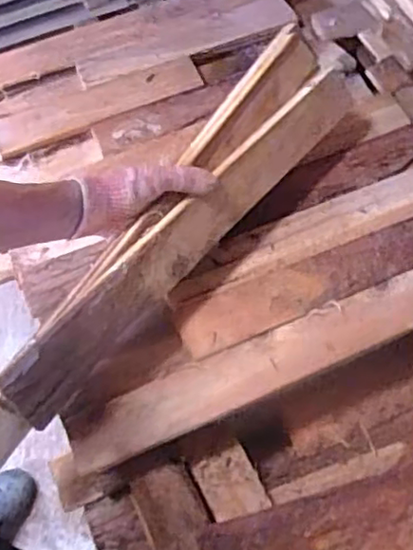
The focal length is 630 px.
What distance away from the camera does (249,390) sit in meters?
0.633

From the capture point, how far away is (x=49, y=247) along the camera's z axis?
70.7cm

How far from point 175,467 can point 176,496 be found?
0.087ft

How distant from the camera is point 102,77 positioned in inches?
31.12

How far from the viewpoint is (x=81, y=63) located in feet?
2.628

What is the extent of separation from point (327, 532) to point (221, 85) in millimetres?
511

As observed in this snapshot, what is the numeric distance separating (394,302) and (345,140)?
8.13 inches

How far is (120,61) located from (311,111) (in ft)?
0.906

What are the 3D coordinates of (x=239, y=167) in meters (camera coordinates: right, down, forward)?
(0.035, -0.115, 0.664)

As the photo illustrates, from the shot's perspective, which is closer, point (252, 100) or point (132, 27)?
point (252, 100)

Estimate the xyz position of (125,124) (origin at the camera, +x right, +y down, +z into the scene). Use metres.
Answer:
(-0.099, -0.184, 0.751)

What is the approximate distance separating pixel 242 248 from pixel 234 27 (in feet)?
1.102

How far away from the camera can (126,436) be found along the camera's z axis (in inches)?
24.01

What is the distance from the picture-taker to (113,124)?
2.486 ft

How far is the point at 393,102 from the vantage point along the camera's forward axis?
0.776m

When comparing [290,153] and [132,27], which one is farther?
[132,27]

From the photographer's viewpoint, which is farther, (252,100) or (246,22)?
(246,22)

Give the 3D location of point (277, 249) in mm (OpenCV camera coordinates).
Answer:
(77, -29, 687)

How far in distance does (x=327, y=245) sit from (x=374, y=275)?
0.058m

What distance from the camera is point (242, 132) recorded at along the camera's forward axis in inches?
26.38

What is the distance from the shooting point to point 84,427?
0.621 meters
